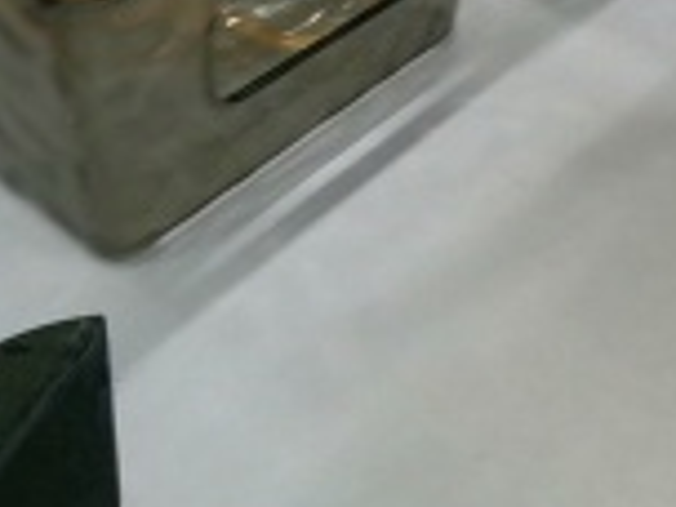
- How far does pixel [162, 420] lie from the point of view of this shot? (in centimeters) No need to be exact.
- Approx. 22 centimeters
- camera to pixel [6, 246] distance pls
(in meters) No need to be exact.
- Approx. 0.25 meters
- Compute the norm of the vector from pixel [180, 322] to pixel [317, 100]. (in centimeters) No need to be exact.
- Approx. 8 centimeters
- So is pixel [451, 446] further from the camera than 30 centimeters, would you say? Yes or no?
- No
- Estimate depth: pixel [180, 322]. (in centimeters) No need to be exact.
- Approx. 24 centimeters
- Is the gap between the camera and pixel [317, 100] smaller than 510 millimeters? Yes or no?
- Yes
